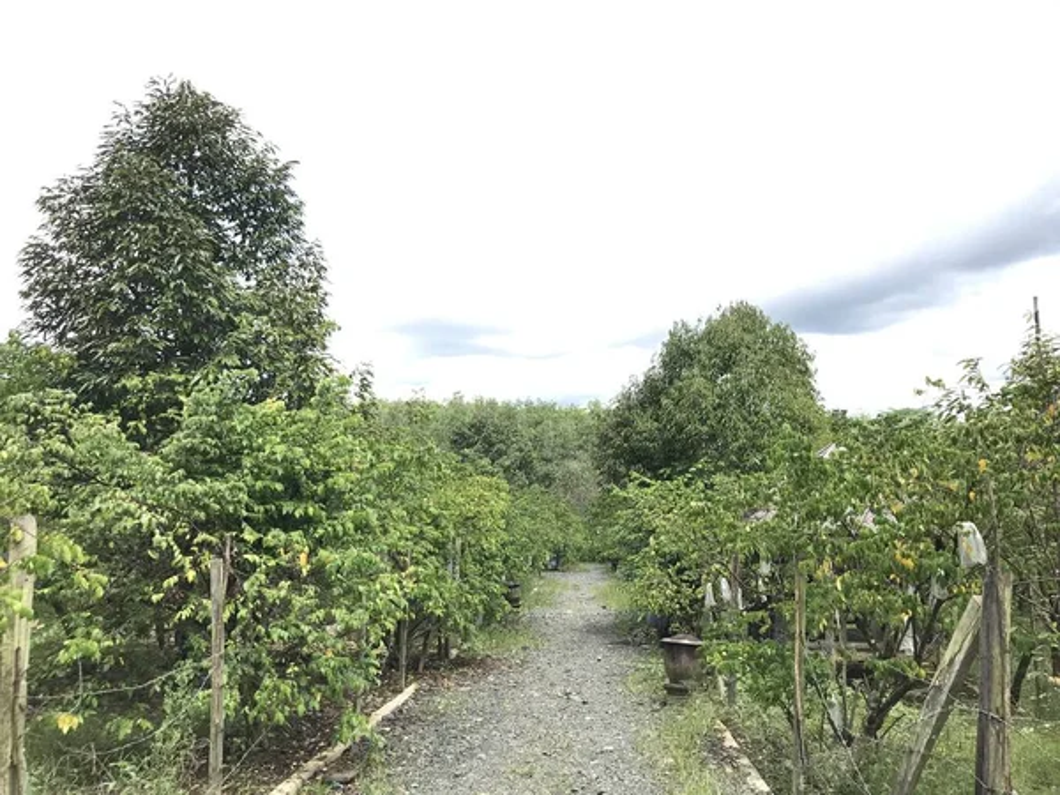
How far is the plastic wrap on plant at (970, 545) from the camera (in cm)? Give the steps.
Endpoints: (966, 521), (974, 567)
Physical size ~ 21.4 cm
Size in the image = sqrt((974 - 966)**2 + (567 - 521)**2) = 47 px
Focal length ~ 680 px
Depth = focal length * physical size / size in the image = 680 * 21.4 / 47 = 309.6 cm
